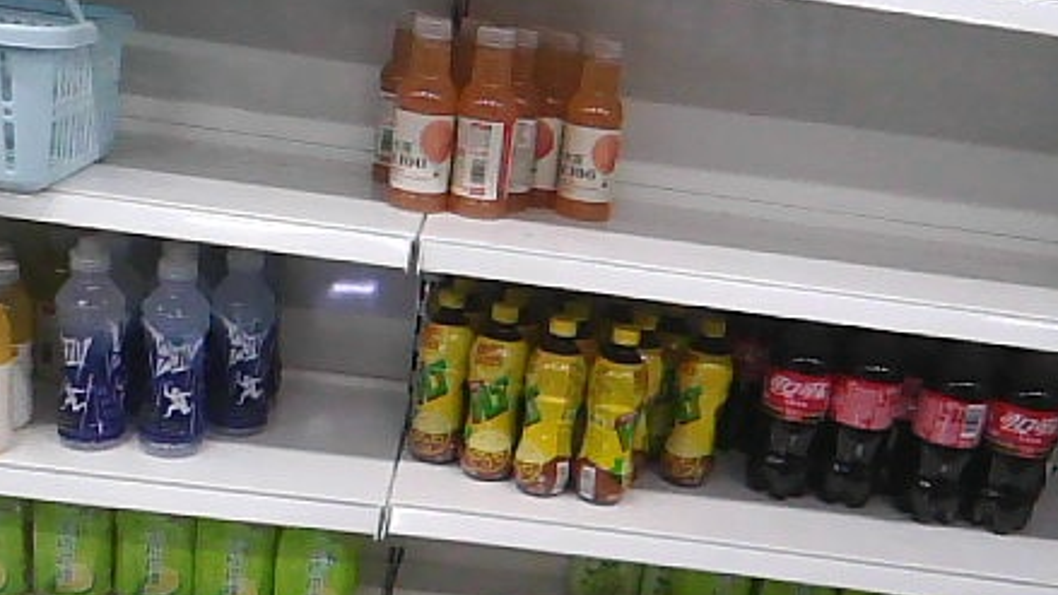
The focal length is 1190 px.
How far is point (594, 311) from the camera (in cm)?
133.2
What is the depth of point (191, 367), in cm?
129.8
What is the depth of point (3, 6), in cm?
127.9
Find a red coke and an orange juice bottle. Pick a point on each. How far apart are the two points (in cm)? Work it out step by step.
Red coke: pixel (1025, 415), depth ≈ 136.3 cm
Orange juice bottle: pixel (591, 133), depth ≈ 132.3 cm
Offset across the image ≈ 58.5 cm
Depth offset = 136.3 − 132.3 = 4.0 cm
Total distance = √(offset across the image² + depth offset²) = √(58.5² + 4.0²) = 58.6 cm
